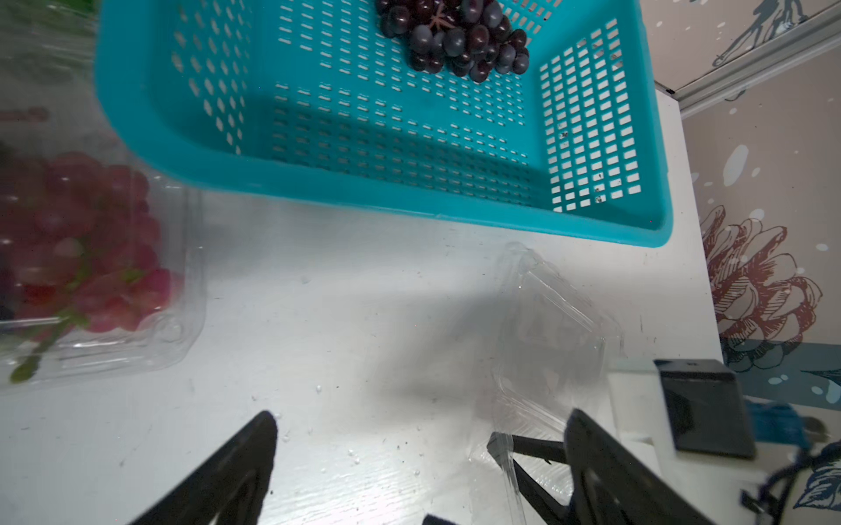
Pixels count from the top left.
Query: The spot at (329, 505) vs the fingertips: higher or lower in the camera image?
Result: Lower
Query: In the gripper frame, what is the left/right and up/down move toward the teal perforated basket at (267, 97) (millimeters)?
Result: Left by 109 mm and up by 88 mm
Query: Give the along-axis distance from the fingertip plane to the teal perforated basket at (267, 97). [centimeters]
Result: 17.6 cm
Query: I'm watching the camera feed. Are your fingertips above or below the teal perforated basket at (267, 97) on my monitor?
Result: Below
